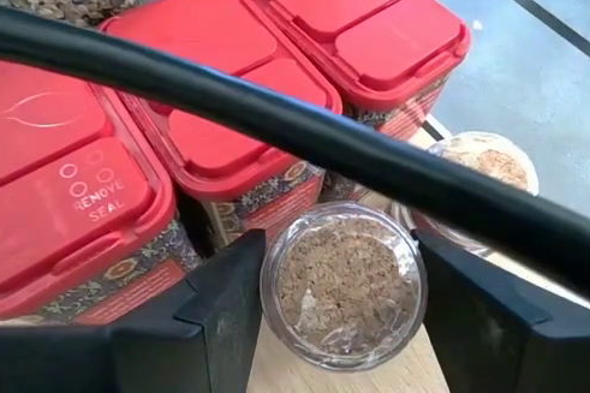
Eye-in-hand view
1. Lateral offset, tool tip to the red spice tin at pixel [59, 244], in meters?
left 0.060 meters
